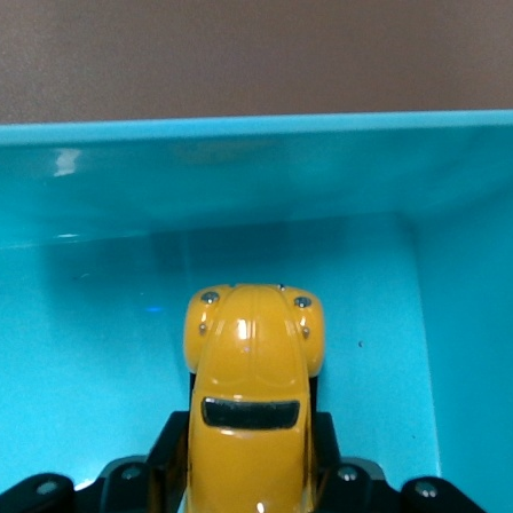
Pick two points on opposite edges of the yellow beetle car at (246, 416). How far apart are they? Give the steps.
Real size ~ 3.9 cm
Endpoints: (190, 416), (311, 417)
Size in the image = sqrt((311 - 190)**2 + (417 - 416)**2) = 121 px
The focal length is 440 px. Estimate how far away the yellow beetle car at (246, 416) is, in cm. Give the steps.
Distance from the camera = focal length * real size / size in the image = 440 * 3.9 / 121 = 14.2 cm
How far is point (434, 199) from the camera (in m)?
0.21
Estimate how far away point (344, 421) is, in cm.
22.0
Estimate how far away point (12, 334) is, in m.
0.18
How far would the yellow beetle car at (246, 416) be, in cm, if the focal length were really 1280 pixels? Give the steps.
Distance from the camera = focal length * real size / size in the image = 1280 * 3.9 / 121 = 41.3 cm
